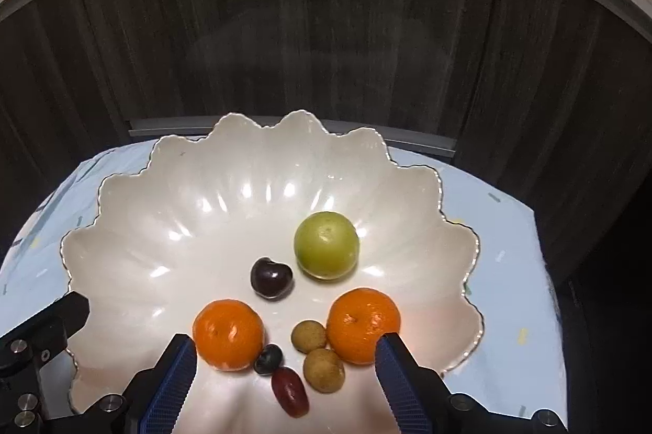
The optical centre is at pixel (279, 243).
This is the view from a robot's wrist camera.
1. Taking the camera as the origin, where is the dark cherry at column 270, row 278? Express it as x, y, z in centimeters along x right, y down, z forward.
-1.0, 1.8, 22.2
